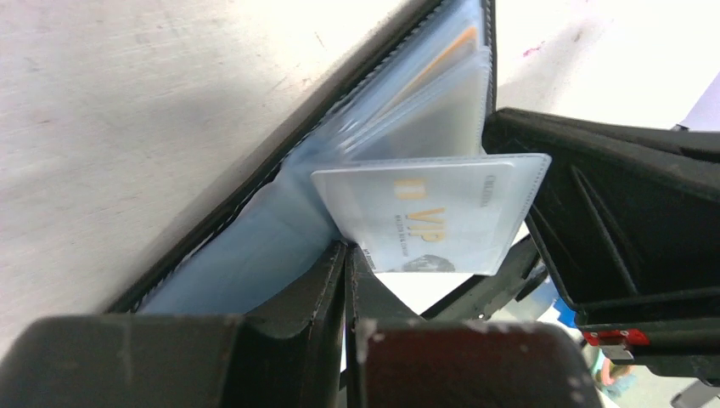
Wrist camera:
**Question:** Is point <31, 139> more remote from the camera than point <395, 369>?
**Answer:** yes

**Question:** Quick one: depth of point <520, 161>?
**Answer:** about 9.7 cm

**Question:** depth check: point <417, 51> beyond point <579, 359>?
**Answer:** yes

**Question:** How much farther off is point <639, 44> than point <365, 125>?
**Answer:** about 12.2 cm

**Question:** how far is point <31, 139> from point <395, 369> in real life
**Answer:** about 7.9 cm

